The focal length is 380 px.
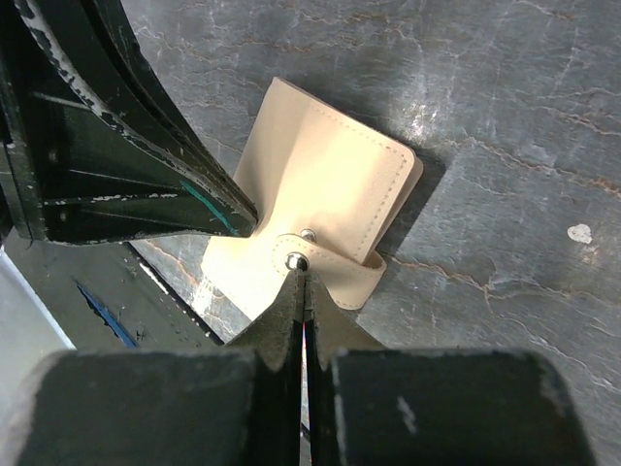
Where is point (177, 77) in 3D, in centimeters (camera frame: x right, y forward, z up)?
(-7.5, 21.4, 8.9)

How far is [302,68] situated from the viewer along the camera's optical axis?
0.172 meters

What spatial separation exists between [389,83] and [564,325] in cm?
11.0

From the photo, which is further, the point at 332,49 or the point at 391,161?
the point at 332,49

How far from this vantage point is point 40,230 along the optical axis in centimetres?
13.3

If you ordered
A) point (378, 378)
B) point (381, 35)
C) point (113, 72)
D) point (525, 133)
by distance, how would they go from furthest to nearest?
point (381, 35), point (525, 133), point (113, 72), point (378, 378)

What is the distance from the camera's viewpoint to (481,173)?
0.139 meters

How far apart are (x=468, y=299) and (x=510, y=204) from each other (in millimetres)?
39

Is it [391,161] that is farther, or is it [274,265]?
[274,265]

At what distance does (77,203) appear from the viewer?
0.144 meters

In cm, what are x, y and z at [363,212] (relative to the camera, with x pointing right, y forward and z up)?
(2.1, 14.3, 0.8)

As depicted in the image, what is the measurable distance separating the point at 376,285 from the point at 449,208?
4.5 cm

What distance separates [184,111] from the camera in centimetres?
21.4

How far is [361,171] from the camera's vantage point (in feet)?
0.462

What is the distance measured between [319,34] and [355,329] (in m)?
0.134

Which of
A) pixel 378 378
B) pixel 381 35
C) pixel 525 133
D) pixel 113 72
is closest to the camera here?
pixel 378 378

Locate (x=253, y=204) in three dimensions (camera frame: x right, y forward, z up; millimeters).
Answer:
(-25, 175, 14)

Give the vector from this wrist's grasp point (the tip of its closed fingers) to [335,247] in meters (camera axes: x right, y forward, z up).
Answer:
(0.013, 0.003, 0.013)

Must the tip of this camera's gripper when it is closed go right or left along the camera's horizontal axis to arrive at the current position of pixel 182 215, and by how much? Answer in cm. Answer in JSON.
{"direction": "left", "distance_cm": 5.0}

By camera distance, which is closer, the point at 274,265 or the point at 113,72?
the point at 113,72

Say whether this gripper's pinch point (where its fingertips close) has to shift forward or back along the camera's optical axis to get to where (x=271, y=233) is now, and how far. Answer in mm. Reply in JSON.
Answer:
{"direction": "forward", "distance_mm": 22}

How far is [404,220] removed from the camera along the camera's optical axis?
0.512 ft

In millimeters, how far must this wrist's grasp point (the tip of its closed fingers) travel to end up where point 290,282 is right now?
19

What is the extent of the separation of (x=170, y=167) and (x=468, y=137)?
109 millimetres

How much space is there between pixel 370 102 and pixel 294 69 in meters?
0.042

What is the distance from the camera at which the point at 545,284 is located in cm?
13.2

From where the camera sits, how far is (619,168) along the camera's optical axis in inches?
4.64
